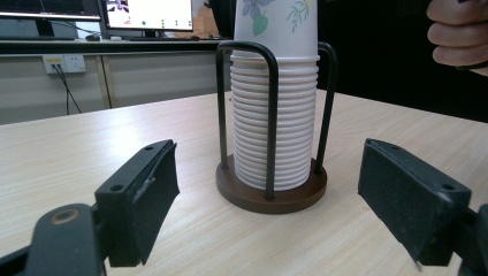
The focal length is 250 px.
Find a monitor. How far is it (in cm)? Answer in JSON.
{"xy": [151, 16], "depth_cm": 165.4}
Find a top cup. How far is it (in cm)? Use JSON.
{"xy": [275, 22], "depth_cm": 16.8}
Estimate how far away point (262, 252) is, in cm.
16.8
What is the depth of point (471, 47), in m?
0.20
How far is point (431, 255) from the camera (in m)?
0.06
